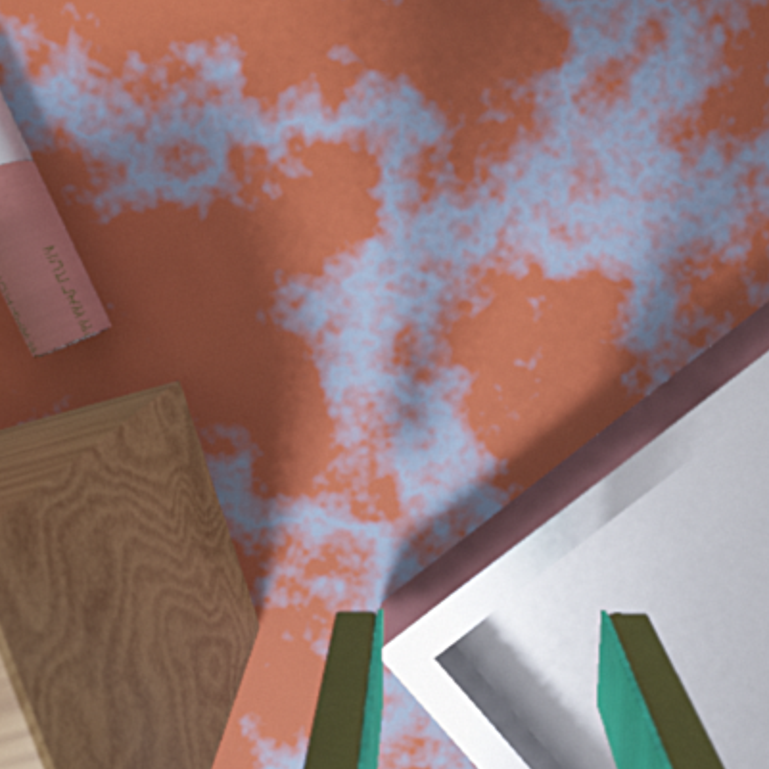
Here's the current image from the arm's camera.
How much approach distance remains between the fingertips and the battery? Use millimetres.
26 millimetres
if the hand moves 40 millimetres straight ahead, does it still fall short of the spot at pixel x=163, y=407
no
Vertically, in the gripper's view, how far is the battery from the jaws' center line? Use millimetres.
up by 67 millimetres
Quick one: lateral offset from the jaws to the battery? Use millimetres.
left by 81 millimetres
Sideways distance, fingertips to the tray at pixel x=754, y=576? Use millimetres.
right by 56 millimetres
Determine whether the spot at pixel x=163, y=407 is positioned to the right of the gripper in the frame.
no
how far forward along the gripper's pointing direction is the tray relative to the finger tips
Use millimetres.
39 millimetres
